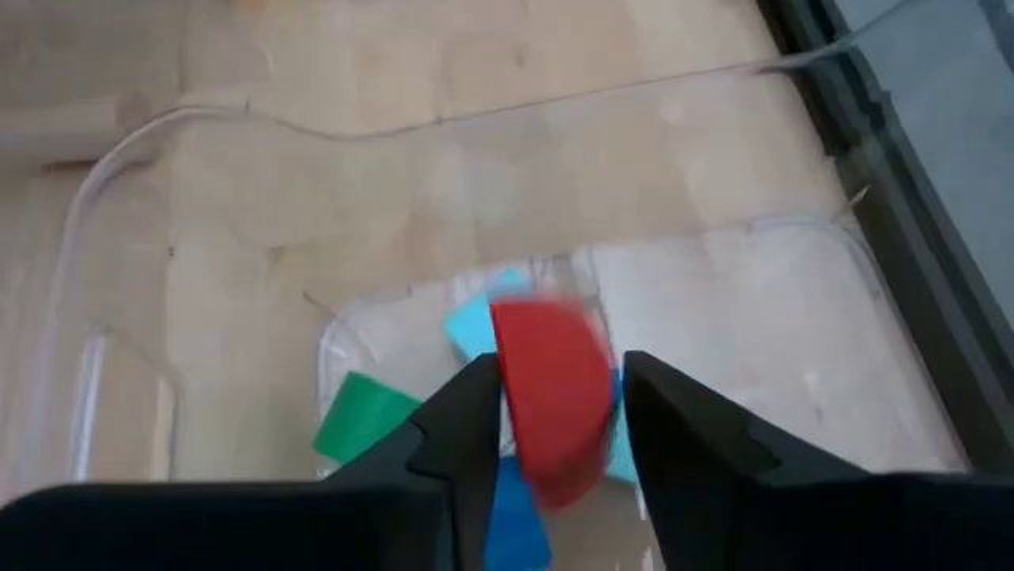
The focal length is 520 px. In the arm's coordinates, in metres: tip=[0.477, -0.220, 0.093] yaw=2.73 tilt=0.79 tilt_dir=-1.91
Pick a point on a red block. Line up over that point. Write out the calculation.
Red block: at (552, 395)
Going straight down, the gripper lands at: (560, 377)
Gap right in the picture ≈ -0.002 m
Gap up in the picture ≈ -0.006 m
Picture right, in the arm's axes = (cos(yaw), sin(yaw)) = (cos(2.73), sin(2.73)) = (-0.916, 0.400)
Picture up, in the arm's axes = (-sin(yaw), cos(yaw)) = (-0.400, -0.916)
Move = gap right × picture right + gap up × picture up = -0.002 × (-0.916, 0.400) + (-0.006) × (-0.400, -0.916) = (0.004, 0.005) m
New position = tip + move = (0.477, -0.220) + (0.004, 0.005) = (0.481, -0.215) m
Length of the move = √(0.004² + 0.005²) = 0.006 m
Lined up already (within 0.02 m)? 0.006 < 0.02, so yes
